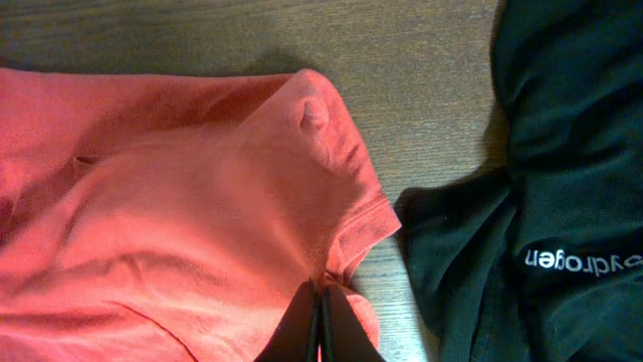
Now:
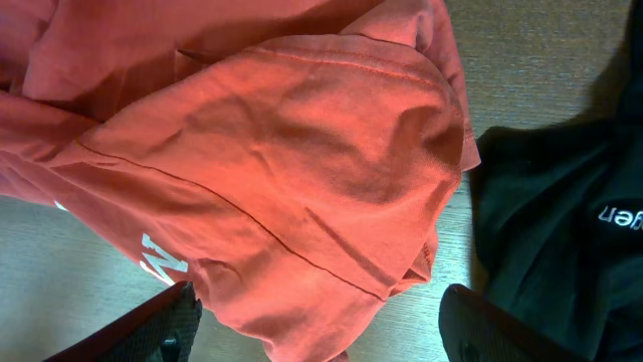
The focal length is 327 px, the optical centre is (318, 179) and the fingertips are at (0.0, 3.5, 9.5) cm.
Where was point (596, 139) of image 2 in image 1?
[498, 187]
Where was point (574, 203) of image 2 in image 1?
[496, 252]
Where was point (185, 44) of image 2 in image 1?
[84, 152]
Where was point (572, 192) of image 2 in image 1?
[492, 241]
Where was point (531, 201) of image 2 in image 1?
[458, 257]
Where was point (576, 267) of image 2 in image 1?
[518, 318]
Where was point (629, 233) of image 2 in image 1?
[556, 274]
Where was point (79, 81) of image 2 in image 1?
out of view
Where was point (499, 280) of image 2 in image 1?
[448, 346]
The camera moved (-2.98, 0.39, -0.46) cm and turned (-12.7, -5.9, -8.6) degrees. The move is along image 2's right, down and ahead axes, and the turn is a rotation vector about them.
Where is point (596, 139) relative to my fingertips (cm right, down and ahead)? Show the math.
Match in image 1: (498, 187)
Lens distortion: small
With the camera's turn undone = (498, 187) rotated by (12.7, 5.9, 8.6) degrees = (549, 144)
Parallax in x = 549 - 596 = -47 px
Pixels from centre = 549 - 318 = 231 px
Depth = (focal length * move right - pixels from centre * move ahead) / parallax = (327 * (-2.98) - 231 * (-0.46)) / (-47) = (-974.46 - (-106.26)) / (-47) = -868.2 / (-47) = 18.5 cm
Right of the camera ~ 15.9 cm
Down from the camera ~ -2.3 cm
Offset = (right, down, depth) - fingertips = (15.9, -2.3, 18.5) - (0.0, 3.5, 9.5) = (15.9, -5.8, 9.0) cm
Would the fingertips close on that exact spot? no
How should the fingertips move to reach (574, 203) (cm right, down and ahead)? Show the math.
Match in image 1: (496, 252)
Lens distortion: small
With the camera's turn undone = (496, 252) rotated by (12.7, 5.9, 8.6) degrees = (527, 210)
Parallax in x = 527 - 574 = -47 px
Pixels from centre = 527 - 318 = 209 px
Depth = (focal length * move right - pixels from centre * move ahead) / parallax = (327 * (-2.98) - 209 * (-0.46)) / (-47) = (-974.46 - (-96.14)) / (-47) = -878.32 / (-47) = 18.7 cm
Right of the camera ~ 14.8 cm
Down from the camera ~ 1.4 cm
Offset = (right, down, depth) - fingertips = (14.8, 1.4, 18.7) - (0.0, 3.5, 9.5) = (14.8, -2.1, 9.2) cm
Would the fingertips close on that exact spot? no
